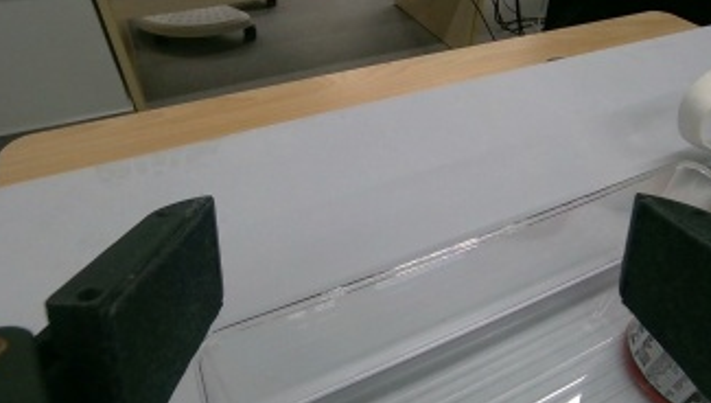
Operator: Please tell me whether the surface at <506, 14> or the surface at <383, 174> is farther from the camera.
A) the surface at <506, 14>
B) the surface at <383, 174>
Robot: A) the surface at <506, 14>
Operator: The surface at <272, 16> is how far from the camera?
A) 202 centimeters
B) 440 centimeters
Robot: A) 202 centimeters
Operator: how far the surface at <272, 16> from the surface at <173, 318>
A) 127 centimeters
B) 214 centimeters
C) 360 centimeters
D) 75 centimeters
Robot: B) 214 centimeters
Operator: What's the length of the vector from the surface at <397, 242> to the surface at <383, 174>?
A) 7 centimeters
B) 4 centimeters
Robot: A) 7 centimeters
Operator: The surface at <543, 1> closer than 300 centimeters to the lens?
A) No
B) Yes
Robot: B) Yes
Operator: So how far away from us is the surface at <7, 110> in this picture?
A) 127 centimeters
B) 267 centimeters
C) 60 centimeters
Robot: A) 127 centimeters
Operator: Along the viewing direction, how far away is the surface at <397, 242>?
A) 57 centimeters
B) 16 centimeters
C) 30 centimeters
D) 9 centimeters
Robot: C) 30 centimeters
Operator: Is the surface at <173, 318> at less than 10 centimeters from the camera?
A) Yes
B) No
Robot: A) Yes
